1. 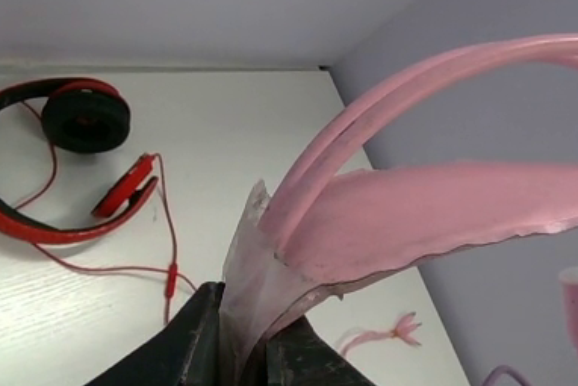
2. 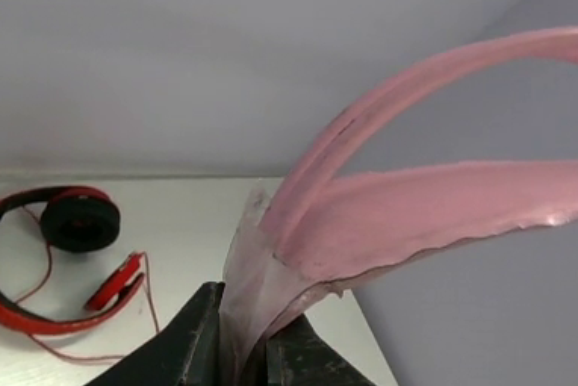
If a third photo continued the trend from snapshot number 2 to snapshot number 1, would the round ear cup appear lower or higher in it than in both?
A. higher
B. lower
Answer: A
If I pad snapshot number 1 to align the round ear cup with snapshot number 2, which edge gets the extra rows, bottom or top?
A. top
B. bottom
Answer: A
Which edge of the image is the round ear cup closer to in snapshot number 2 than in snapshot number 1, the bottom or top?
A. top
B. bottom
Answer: B
